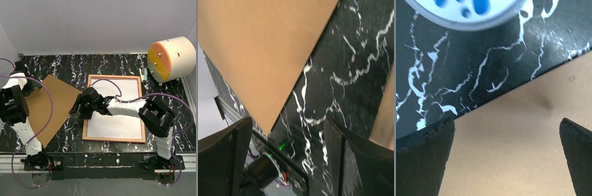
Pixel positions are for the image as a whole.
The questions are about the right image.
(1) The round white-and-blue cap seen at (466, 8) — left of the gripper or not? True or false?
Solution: True.
